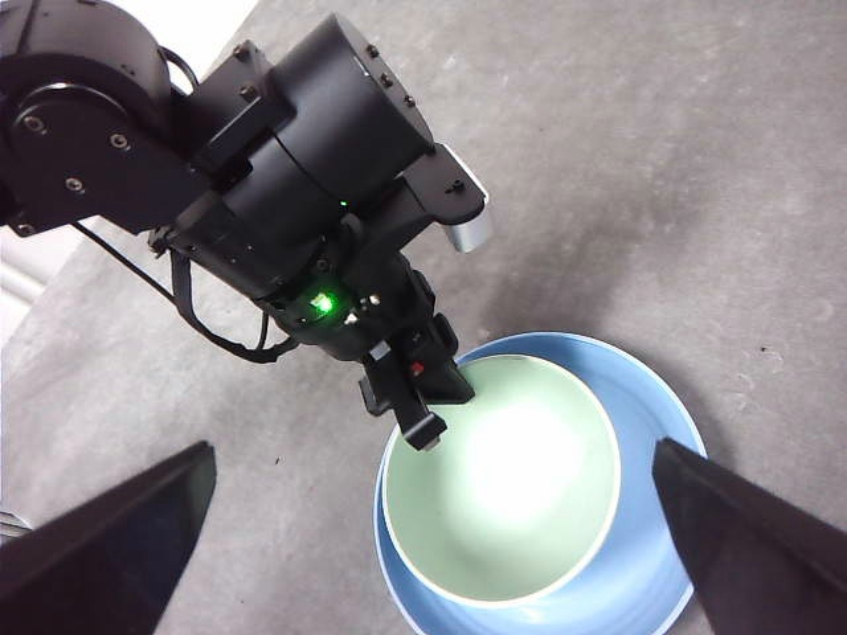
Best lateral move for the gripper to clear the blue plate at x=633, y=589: left.
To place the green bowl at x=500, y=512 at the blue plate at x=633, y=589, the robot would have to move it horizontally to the right in the image.
